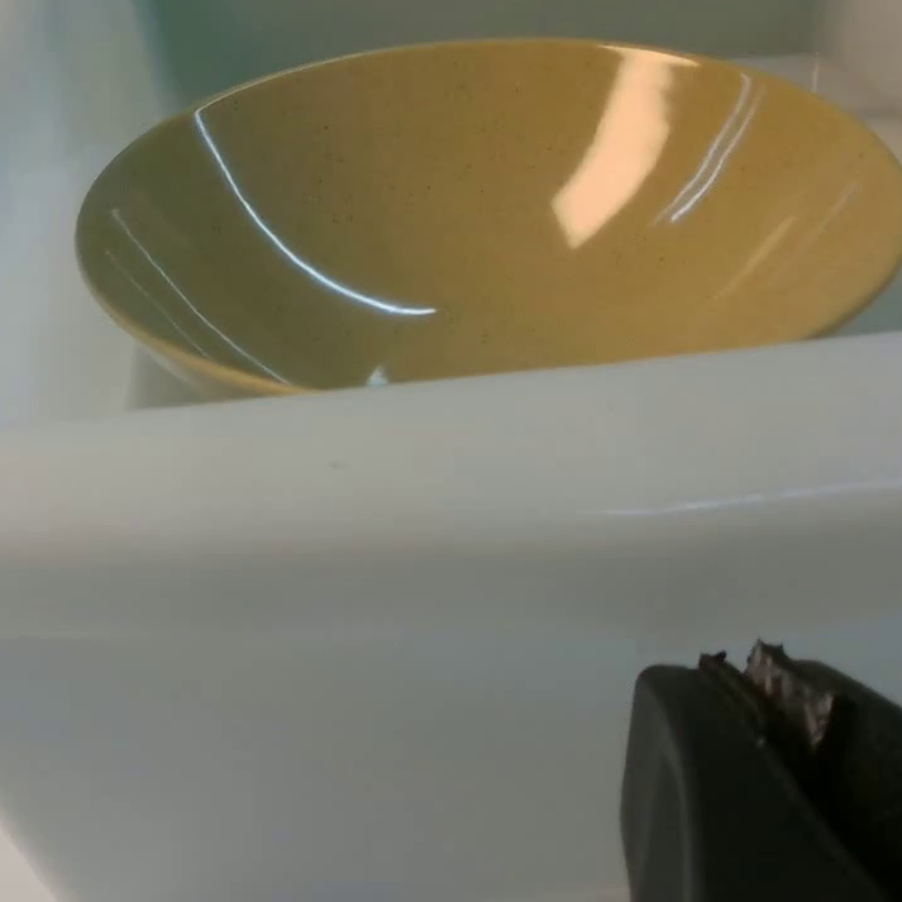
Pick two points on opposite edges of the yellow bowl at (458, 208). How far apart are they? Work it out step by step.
Physical size ~ 21.5 cm
Opposite edges: (76, 245), (900, 167)
Apparent size = sqrt((900 - 76)**2 + (245 - 167)**2) = 828 px
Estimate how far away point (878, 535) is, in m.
0.120
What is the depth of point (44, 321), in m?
0.293
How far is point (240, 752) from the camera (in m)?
0.185
